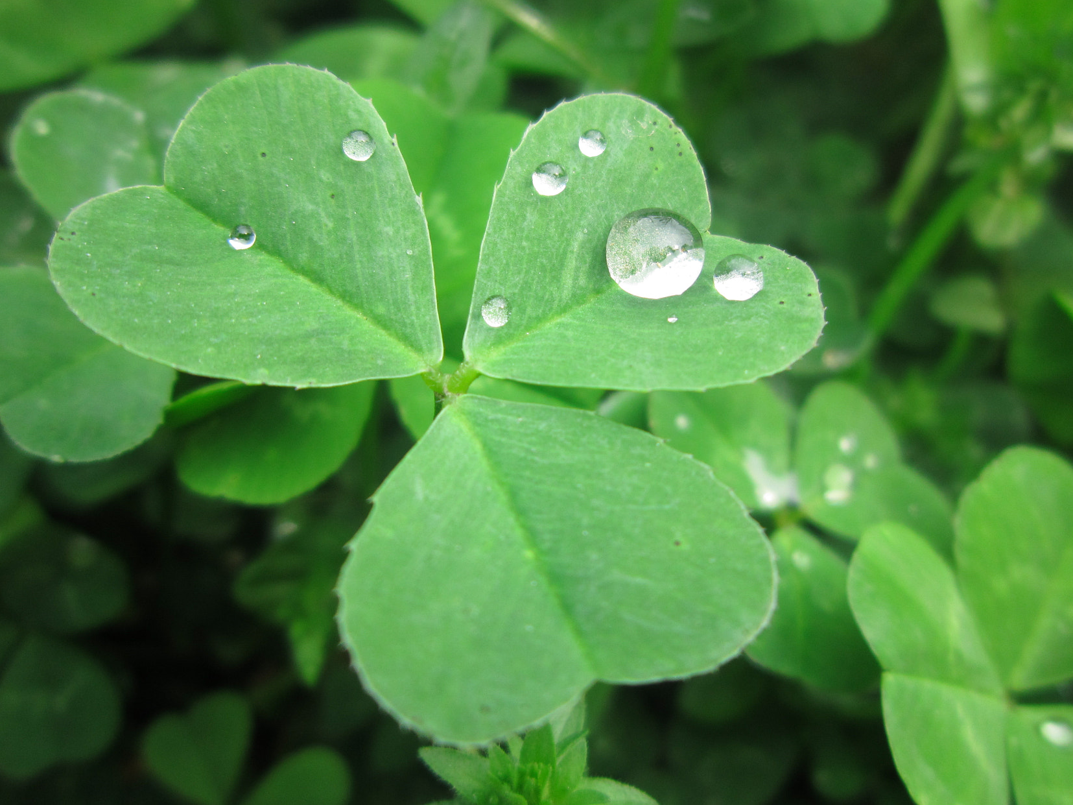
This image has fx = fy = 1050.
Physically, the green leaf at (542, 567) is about 0.6 inches in length.
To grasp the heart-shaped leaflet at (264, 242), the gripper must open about 0.6 inches.
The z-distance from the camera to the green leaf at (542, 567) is 1.6 inches.
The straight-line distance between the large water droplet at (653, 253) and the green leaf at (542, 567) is 0.6 inches.
